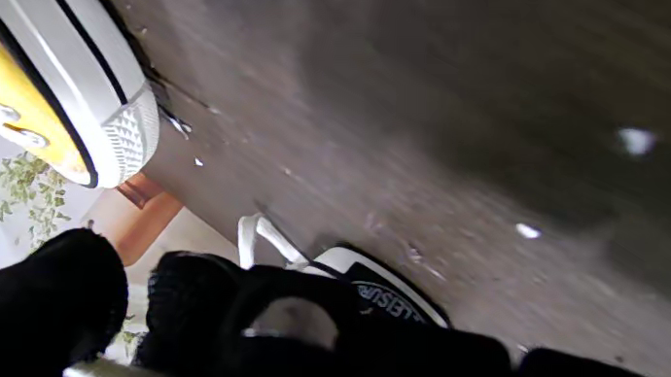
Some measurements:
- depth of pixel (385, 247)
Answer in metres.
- About 0.184 meters.
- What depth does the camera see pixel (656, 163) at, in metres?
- About 0.069 meters.
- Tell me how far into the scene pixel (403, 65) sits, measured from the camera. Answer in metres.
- About 0.086 meters.
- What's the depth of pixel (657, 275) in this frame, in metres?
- About 0.089 meters.
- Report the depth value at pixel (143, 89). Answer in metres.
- About 0.175 meters.
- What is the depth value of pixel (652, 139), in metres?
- About 0.066 meters.
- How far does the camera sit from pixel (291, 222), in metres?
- About 0.254 meters.
